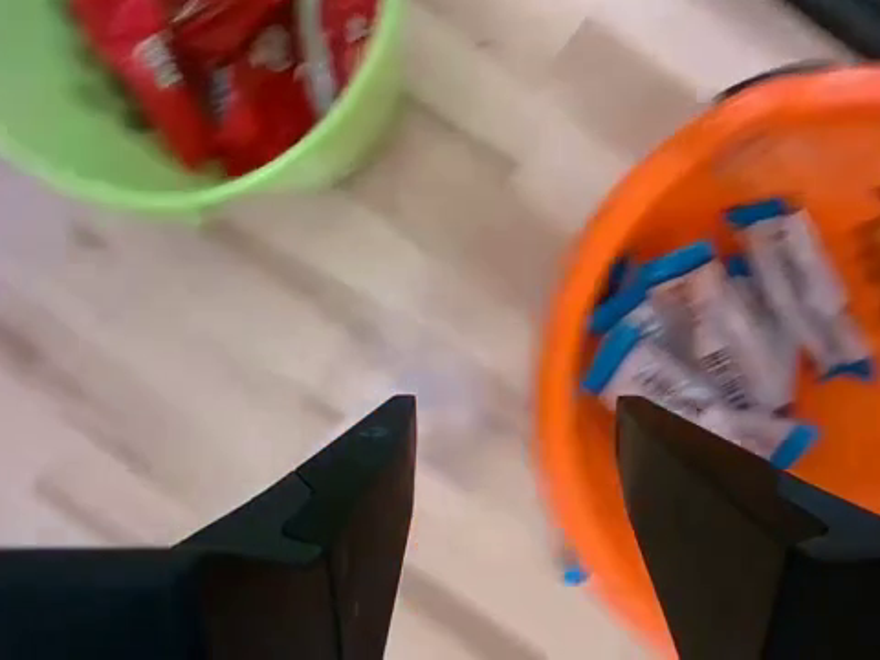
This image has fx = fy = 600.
The green bucket seen at (x=13, y=74) lies to the gripper's left.
To face the green bucket seen at (x=13, y=74) head-on, the arm should shift in its camera frame up.
The remaining forward travel before the fingers are even with the green bucket seen at (x=13, y=74) is 0.114 metres.
